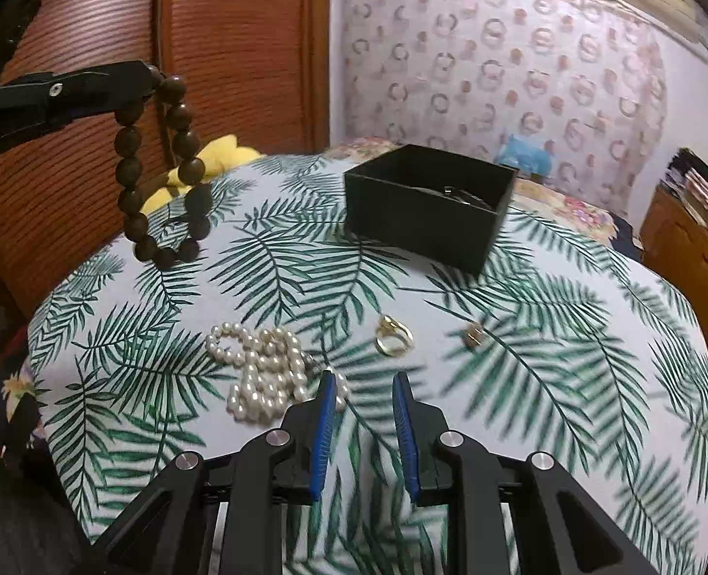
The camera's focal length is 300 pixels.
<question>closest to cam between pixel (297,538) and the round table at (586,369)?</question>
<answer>Pixel (297,538)</answer>
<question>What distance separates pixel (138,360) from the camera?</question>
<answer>Roughly 16.8 centimetres</answer>
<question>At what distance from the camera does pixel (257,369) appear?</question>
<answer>Roughly 16.5 centimetres</answer>
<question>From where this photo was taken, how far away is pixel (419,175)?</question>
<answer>Roughly 32.0 centimetres</answer>
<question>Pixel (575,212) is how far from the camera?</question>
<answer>Roughly 101.6 centimetres</answer>
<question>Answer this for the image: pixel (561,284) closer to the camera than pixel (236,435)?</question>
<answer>No</answer>
